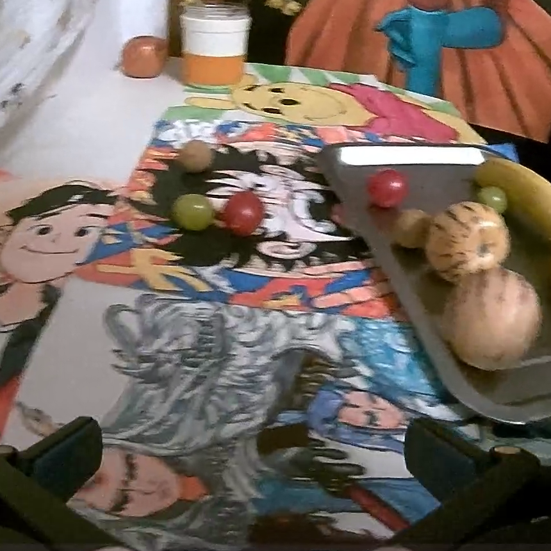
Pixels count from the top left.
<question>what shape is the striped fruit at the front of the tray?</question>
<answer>It's round, roughly like a ball.</answer>
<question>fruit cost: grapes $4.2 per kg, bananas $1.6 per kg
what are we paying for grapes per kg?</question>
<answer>$4.2 per kg</answer>
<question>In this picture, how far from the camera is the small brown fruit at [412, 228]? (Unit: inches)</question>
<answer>around 12.1 inches</answer>
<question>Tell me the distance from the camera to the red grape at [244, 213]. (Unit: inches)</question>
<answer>around 11.7 inches</answer>
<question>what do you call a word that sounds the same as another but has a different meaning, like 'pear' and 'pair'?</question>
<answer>It's called a homophone.</answer>
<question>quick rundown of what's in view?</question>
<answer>A dark metal tray with a banana and round fruits, some loose grape-like fruits, a white and orange container, and cartoon drawings covering the table.</answer>
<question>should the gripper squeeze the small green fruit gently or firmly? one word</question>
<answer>Gently</answer>
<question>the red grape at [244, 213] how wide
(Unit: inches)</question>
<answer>around 1.0 inches</answer>
